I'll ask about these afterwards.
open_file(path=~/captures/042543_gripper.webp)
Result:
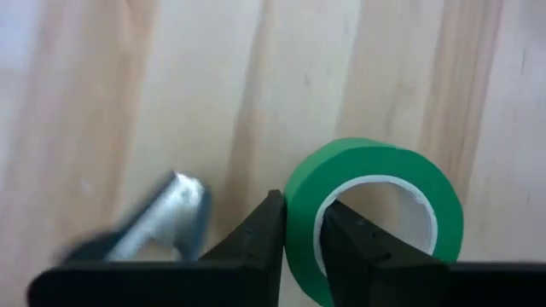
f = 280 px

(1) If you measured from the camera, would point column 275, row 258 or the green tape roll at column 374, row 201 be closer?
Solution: Point column 275, row 258
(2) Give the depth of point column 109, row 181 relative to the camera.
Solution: 5.4 in
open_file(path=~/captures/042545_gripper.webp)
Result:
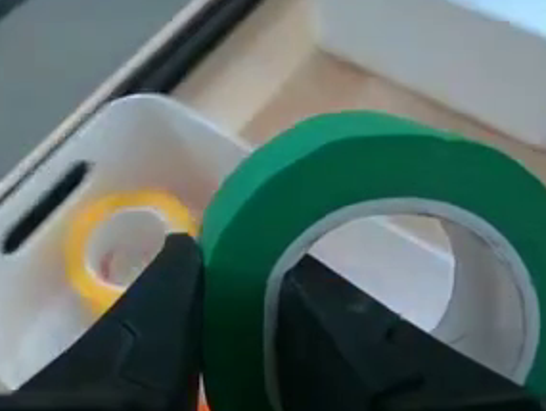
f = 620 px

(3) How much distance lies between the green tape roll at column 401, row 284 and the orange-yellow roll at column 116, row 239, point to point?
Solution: 5.3 in
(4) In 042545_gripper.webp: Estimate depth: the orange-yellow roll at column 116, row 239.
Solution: 11.8 in
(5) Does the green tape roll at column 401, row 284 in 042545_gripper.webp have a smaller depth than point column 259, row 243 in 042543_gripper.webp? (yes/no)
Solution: No
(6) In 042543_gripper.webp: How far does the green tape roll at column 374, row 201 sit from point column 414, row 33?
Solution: 4.0 in
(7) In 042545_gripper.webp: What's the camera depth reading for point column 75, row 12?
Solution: 62.7 in
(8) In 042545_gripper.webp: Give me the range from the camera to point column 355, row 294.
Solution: 3.4 in
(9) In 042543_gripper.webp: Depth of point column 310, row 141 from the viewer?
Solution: 6.1 in
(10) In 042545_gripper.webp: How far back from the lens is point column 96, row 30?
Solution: 61.3 in
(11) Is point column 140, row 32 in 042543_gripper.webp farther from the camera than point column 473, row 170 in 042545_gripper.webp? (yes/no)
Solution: Yes
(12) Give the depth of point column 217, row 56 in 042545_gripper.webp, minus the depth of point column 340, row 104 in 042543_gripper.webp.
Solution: 10.3 in
